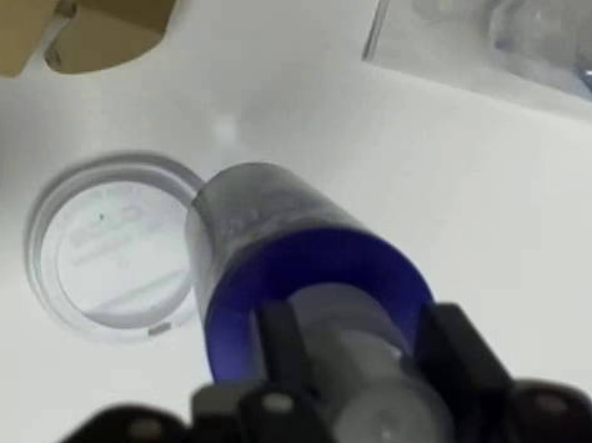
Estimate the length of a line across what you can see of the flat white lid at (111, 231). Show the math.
Actual span ≈ 8.3 cm
Endpoints: (109, 337), (114, 155)
Span in pixels = sqrt((114 - 109)^2 + (337 - 155)^2) = 182 px
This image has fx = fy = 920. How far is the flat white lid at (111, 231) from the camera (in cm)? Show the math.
Depth = focal length * actual span / span in pixels = 920 * 8.3 / 182 = 42.0 cm
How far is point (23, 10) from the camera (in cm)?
33.3
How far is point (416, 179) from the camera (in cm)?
41.1
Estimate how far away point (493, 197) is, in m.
0.414
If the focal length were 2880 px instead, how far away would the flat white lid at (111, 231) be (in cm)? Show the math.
Depth = focal length * actual span / span in pixels = 2880 * 8.3 / 182 = 131.3 cm
